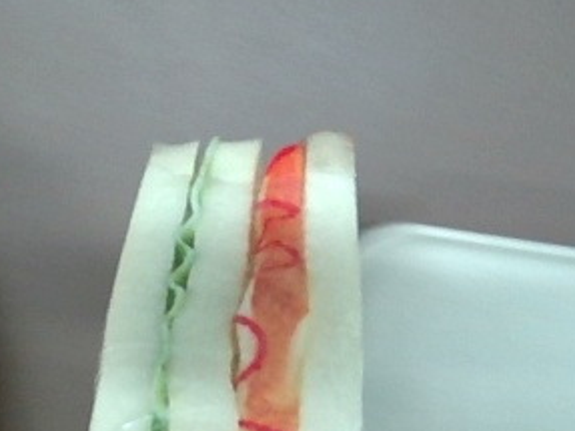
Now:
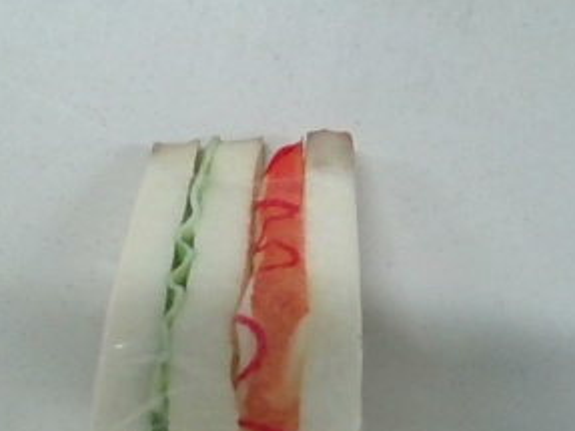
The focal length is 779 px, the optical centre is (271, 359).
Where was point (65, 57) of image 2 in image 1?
out of view
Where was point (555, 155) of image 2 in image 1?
out of view
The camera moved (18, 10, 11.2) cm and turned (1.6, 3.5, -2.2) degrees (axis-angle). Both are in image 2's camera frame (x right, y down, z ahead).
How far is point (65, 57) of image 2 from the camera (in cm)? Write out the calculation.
Same point in image 1: out of view, so can't triangulate
Estimated depth ≈ 18.9 cm
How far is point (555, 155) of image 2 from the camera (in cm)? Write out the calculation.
Same point in image 1: out of view, so can't triangulate
Estimated depth ≈ 19.7 cm
